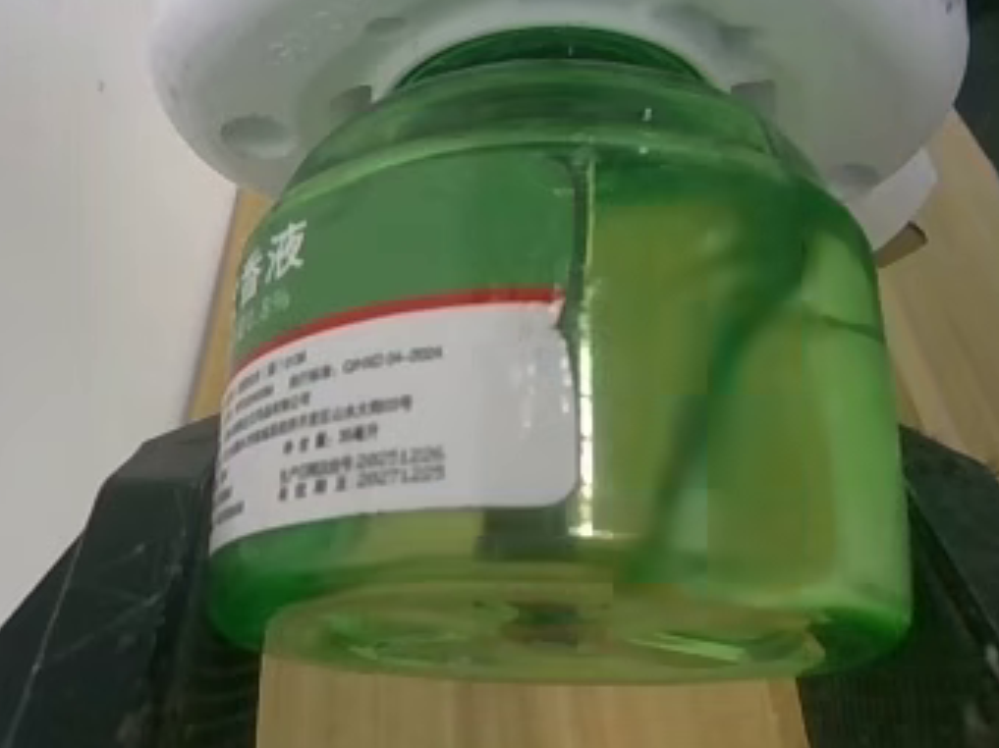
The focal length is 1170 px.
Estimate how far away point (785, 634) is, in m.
0.064
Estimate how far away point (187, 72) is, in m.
0.083
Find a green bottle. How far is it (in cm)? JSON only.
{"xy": [558, 407], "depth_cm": 5.9}
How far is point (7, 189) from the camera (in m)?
0.348
